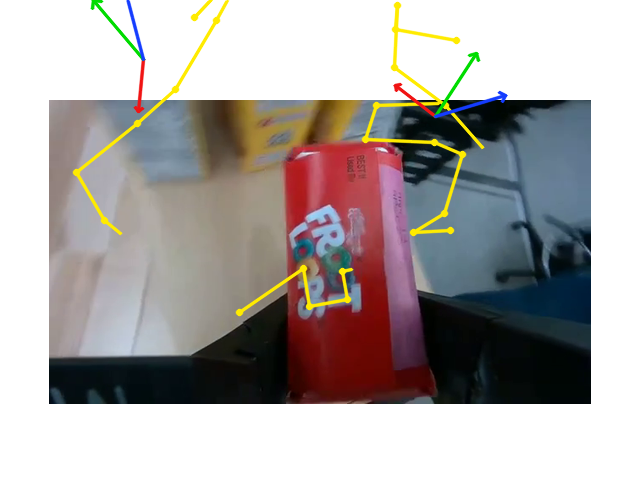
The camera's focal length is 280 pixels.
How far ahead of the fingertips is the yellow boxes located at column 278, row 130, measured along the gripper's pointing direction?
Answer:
Around 100 mm forward.
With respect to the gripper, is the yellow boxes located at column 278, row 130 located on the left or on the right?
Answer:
Confirmed: left.
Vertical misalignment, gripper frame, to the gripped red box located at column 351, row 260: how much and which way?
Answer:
27 mm up in the tool frame.
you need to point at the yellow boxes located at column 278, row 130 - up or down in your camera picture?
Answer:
Head up to aim at the yellow boxes located at column 278, row 130.
